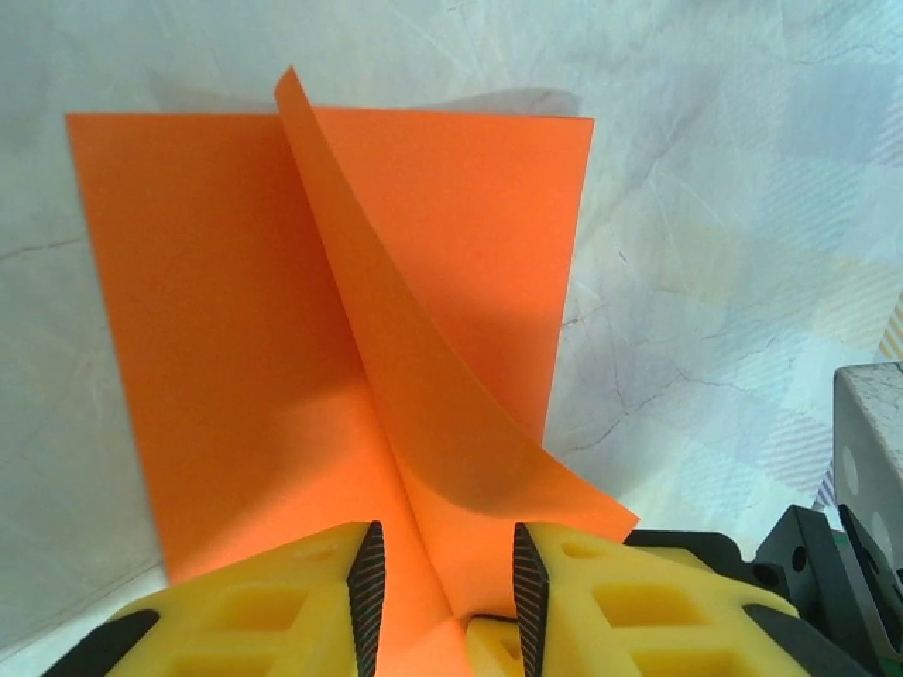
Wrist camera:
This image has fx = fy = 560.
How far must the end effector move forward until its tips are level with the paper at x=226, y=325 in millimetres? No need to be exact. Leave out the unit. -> 8
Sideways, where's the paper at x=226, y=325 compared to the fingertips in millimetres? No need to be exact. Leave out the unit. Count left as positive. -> 33
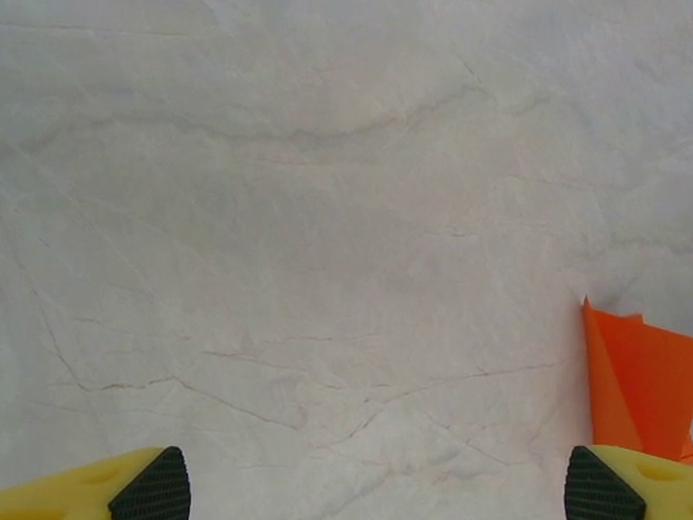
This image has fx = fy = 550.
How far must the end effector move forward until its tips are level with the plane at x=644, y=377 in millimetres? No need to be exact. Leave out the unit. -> 190
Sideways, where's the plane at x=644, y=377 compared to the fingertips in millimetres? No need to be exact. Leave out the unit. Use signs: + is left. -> -160
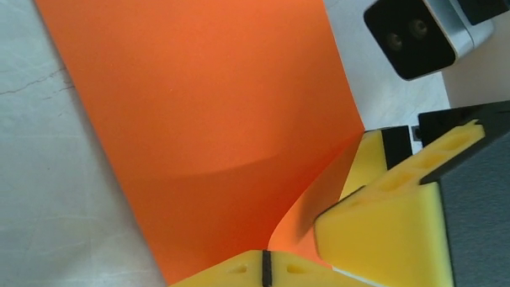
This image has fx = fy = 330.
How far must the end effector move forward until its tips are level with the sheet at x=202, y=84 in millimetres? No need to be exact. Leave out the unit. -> 57
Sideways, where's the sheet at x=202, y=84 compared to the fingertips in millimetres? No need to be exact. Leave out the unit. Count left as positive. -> 25
